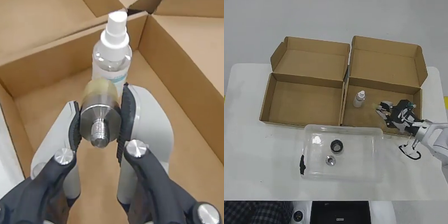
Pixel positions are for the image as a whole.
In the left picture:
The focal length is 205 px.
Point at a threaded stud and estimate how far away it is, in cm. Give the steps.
Location: (97, 116)
Opposite edges: (80, 113), (118, 113)
Size in the image = 118 - 80 = 38 px
Actual size ≈ 2.2 cm
Depth = focal length * actual size / size in the image = 205 * 2.2 / 38 = 11.9 cm
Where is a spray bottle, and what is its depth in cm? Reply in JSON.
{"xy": [111, 53], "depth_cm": 18.6}
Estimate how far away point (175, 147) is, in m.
0.261
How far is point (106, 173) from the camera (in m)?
0.242
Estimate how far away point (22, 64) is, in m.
0.238
